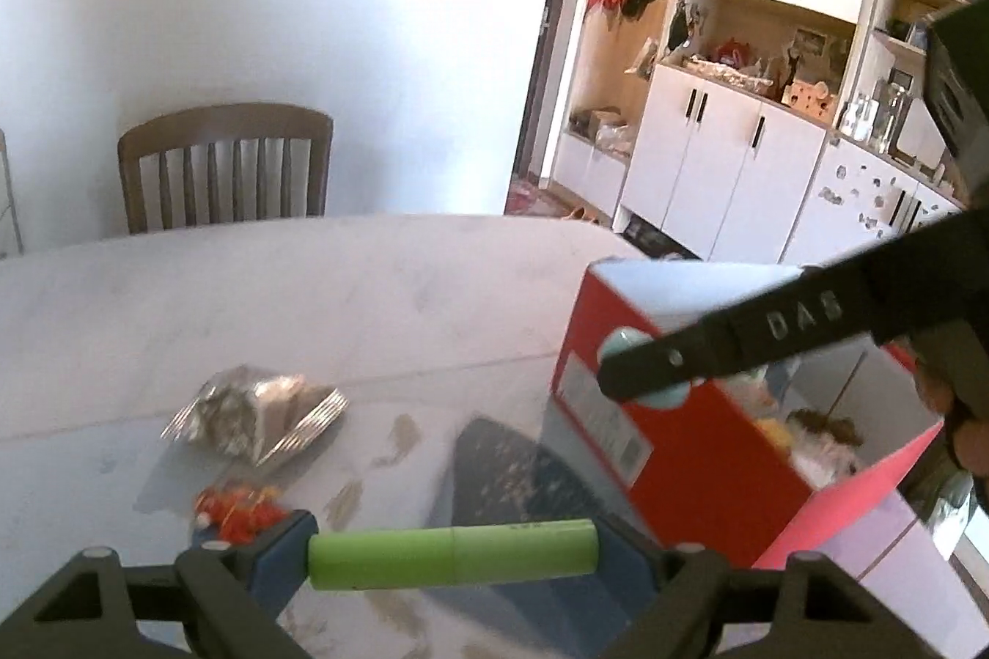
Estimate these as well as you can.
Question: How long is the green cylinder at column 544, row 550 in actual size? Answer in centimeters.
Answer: about 6.9 centimetres

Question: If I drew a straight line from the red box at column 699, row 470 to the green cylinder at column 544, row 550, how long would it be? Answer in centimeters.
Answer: about 17.4 centimetres

